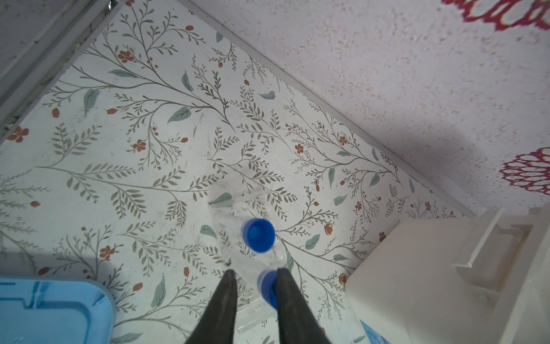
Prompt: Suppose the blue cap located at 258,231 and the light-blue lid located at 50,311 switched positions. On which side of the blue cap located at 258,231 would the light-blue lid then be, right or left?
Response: right

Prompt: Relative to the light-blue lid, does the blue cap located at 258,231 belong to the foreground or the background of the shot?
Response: the foreground

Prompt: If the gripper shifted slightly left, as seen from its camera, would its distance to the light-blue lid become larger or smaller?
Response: smaller

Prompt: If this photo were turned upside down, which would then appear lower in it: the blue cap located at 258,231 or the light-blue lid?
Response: the blue cap

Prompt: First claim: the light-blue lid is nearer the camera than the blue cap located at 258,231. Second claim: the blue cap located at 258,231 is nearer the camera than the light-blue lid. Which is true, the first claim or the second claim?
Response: the second claim

